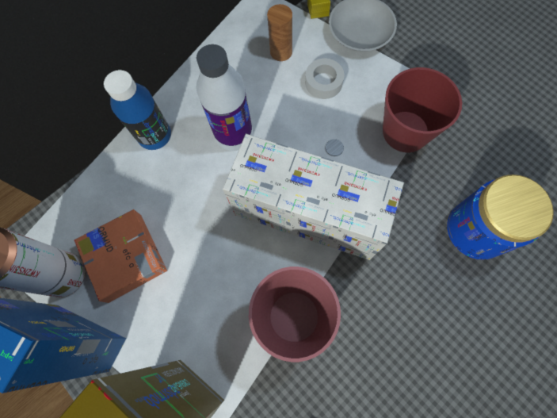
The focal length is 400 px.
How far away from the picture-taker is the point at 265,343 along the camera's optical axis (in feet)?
1.237

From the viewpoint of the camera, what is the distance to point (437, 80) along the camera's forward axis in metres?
0.475

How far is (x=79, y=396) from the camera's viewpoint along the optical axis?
0.252m

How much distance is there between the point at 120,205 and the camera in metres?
0.513

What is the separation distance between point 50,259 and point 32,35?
477 mm

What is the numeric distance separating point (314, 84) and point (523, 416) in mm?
461

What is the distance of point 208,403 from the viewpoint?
0.388 m

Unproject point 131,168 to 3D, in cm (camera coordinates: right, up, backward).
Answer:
(-19.4, 5.3, -52.8)

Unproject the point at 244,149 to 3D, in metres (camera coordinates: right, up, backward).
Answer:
(-0.036, 0.063, -0.424)

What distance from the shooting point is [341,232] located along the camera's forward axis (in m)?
0.411

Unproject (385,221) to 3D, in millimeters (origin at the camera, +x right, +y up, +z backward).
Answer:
(107, -13, -395)

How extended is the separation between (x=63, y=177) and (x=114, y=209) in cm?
58.4

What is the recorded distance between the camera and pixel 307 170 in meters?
0.415

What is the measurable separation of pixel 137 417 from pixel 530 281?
0.446m

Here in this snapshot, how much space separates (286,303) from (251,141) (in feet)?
0.624

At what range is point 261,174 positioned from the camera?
41.5cm

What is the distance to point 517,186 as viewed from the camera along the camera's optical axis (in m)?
0.400

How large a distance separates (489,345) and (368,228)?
0.689ft
